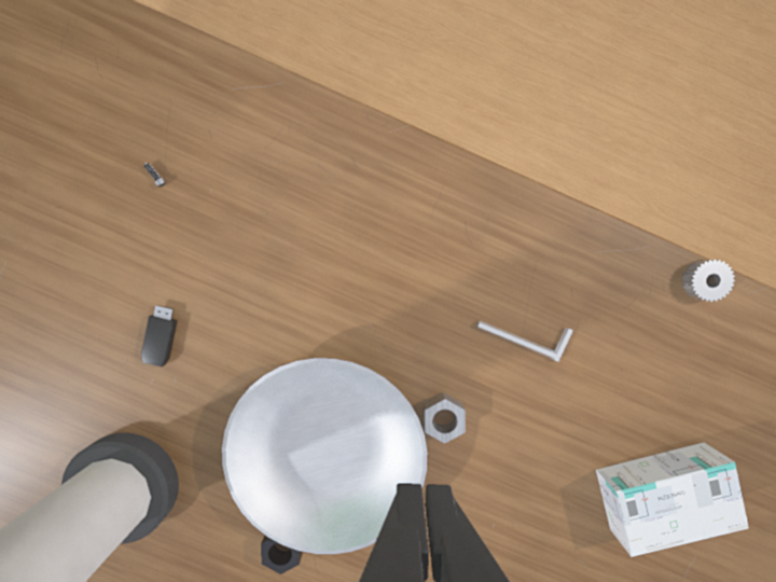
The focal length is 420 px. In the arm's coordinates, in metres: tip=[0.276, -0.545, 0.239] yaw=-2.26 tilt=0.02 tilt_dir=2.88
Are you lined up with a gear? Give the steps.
Gear: pixel (715, 283)
Spot straight below the gripper: (404, 335)
Gap right in the image ≈ 0.244 m
Gap up in the image ≈ 0.052 m
Image right, in the arm's axes = (cos(yaw), sin(yaw)) = (cos(-2.26), sin(-2.26)) = (-0.636, -0.772)
Image up, in the arm's axes = (-sin(yaw), cos(yaw)) = (0.772, -0.636)
Move = gap right × image right + gap up × image up = 0.244 × (-0.636, -0.772) + 0.052 × (0.772, -0.636) = (-0.115, -0.221) m
New position = tip + move = (0.276, -0.545) + (-0.115, -0.221) = (0.161, -0.766) m
Distance to move = √((-0.115)² + (-0.221)²) = 0.249 m
Lined up (within 0.02 m)? 0.249 ≥ 0.02, so no
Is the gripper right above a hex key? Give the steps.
Hex key: pixel (527, 343)
Spot straight below the gripper: (404, 335)
Gap right in the image ≈ 0.100 m
Gap up in the image ≈ -0.002 m
Image right, in the arm's axes = (cos(yaw), sin(yaw)) = (cos(-2.26), sin(-2.26)) = (-0.636, -0.772)
Image up, in the arm's axes = (-sin(yaw), cos(yaw)) = (0.772, -0.636)
Move = gap right × image right + gap up × image up = 0.100 × (-0.636, -0.772) + (-0.002) × (0.772, -0.636) = (-0.065, -0.076) m
New position = tip + move = (0.276, -0.545) + (-0.065, -0.076) = (0.211, -0.621) m
Distance to move = √((-0.065)² + (-0.076)²) = 0.100 m
Lined up (within 0.02 m)? 0.100 ≥ 0.02, so no
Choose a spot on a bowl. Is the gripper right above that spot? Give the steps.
Bowl: pixel (321, 454)
Spot straight below the gripper: (404, 335)
Gap right in the image ≈ -0.066 m
Gap up in the image ≈ -0.104 m
Image right, in the arm's axes = (cos(yaw), sin(yaw)) = (cos(-2.26), sin(-2.26)) = (-0.636, -0.772)
Image up, in the arm's axes = (-sin(yaw), cos(yaw)) = (0.772, -0.636)
Move = gap right × image right + gap up × image up = -0.066 × (-0.636, -0.772) + (-0.104) × (0.772, -0.636) = (-0.038, 0.117) m
New position = tip + move = (0.276, -0.545) + (-0.038, 0.117) = (0.238, -0.428) m
Distance to move = √((-0.038)² + 0.117²) = 0.123 m
Lined up (within 0.02 m)? 0.123 ≥ 0.02, so no
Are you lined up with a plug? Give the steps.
Plug: pixel (158, 336)
Spot straight below the gripper: (404, 335)
Gap right in the image ≈ -0.200 m
Gap up in the image ≈ -0.007 m
Image right, in the arm's axes = (cos(yaw), sin(yaw)) = (cos(-2.26), sin(-2.26)) = (-0.636, -0.772)
Image up, in the arm's axes = (-sin(yaw), cos(yaw)) = (0.772, -0.636)
Move = gap right × image right + gap up × image up = -0.200 × (-0.636, -0.772) + (-0.007) × (0.772, -0.636) = (0.122, 0.159) m
New position = tip + move = (0.276, -0.545) + (0.122, 0.159) = (0.398, -0.386) m
Distance to move = √(0.122² + 0.159²) = 0.200 m
Lined up (within 0.02 m)? 0.200 ≥ 0.02, so no
